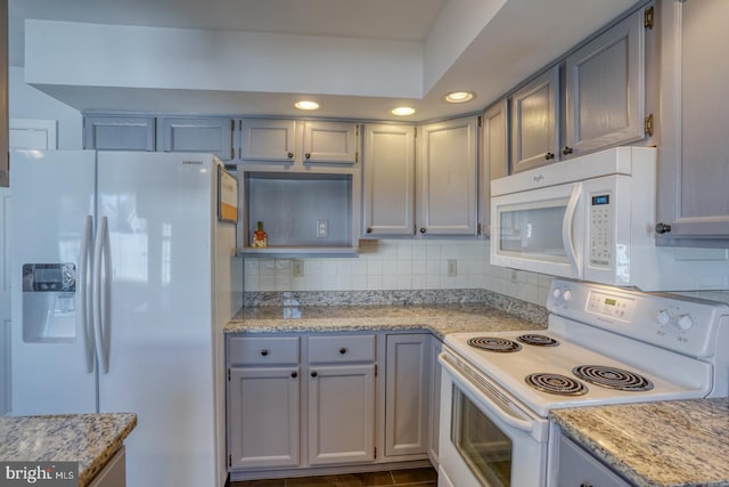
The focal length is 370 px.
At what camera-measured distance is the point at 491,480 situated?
1.31m

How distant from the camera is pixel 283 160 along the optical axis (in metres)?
2.30

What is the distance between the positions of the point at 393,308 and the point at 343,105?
1340 millimetres

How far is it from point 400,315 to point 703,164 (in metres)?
1.62

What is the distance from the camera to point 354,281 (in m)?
2.66

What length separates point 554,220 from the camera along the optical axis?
56.2 inches

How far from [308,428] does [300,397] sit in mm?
182

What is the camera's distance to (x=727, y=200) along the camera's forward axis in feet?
3.15

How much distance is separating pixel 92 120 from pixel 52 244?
3.06 ft

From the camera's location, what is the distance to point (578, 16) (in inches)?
50.9

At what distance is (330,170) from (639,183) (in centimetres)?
161

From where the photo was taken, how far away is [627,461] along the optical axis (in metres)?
0.80

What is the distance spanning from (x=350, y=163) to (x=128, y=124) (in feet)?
4.46

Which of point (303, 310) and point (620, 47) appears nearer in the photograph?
point (620, 47)

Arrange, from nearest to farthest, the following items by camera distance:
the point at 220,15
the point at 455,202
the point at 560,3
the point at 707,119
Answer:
1. the point at 707,119
2. the point at 560,3
3. the point at 220,15
4. the point at 455,202

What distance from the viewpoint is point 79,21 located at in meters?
1.88

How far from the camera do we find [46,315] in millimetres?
1751

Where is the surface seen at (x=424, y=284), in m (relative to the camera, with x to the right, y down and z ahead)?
(0.44, 0.30, 2.72)

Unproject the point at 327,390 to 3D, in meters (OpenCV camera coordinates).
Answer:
(-0.21, 0.82, 2.08)

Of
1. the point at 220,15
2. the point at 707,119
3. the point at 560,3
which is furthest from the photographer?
the point at 220,15

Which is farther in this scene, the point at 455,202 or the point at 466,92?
the point at 455,202

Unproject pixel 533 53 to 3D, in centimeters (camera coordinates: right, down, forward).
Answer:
(71, -79, 155)

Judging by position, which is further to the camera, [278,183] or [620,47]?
[278,183]
